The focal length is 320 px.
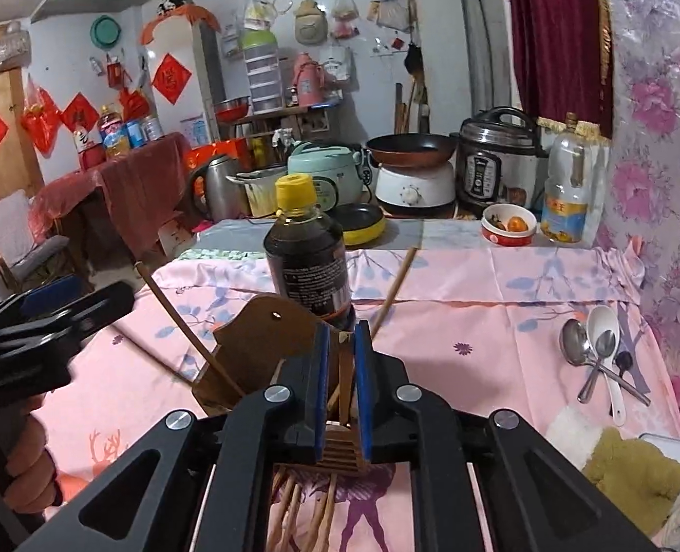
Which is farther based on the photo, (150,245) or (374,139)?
(150,245)

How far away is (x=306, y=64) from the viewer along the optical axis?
1691 millimetres

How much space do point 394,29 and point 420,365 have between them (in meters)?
2.277

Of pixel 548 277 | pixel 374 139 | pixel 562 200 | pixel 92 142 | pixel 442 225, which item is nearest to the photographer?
pixel 548 277

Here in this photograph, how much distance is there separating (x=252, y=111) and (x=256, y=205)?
4.617 feet

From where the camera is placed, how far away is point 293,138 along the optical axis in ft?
6.255

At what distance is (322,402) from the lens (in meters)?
0.083

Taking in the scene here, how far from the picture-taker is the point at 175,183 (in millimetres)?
1862

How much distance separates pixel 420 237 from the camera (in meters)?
0.684

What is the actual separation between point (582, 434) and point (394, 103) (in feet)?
7.672

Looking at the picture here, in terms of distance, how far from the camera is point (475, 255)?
1.833ft

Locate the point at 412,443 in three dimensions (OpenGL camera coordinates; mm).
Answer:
(18, -41, -68)

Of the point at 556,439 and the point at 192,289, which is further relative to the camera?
the point at 192,289

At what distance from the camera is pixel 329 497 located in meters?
0.260

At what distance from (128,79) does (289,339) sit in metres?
3.246

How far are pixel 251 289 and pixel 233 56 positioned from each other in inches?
93.27

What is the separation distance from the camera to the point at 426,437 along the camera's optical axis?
6.5cm

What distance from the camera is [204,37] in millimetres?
1764

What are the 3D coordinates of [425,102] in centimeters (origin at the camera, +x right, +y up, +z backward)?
(60.0, 120.5, -191.6)

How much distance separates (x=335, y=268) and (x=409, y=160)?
1.855 feet

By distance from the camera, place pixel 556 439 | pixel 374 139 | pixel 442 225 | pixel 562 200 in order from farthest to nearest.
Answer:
pixel 374 139 > pixel 442 225 > pixel 562 200 > pixel 556 439

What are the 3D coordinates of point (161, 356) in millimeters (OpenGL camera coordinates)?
(-296, -139, -454)

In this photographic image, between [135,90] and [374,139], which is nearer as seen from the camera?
[374,139]
